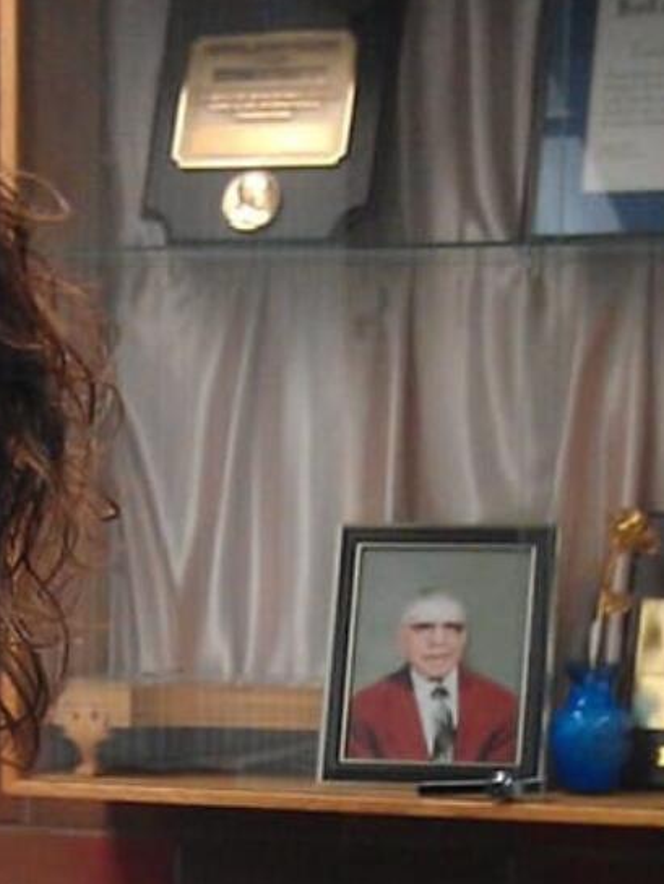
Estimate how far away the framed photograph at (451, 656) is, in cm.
236.1
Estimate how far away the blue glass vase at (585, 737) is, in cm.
226.8
